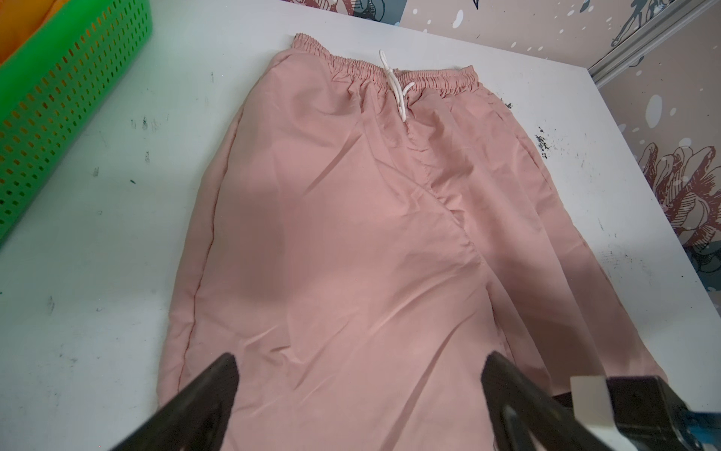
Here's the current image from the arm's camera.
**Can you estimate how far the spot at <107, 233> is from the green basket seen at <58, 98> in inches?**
4.0

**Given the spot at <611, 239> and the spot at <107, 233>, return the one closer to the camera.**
spot at <107, 233>

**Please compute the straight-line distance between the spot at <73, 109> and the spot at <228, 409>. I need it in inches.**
10.7

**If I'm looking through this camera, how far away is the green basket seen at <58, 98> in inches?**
7.5

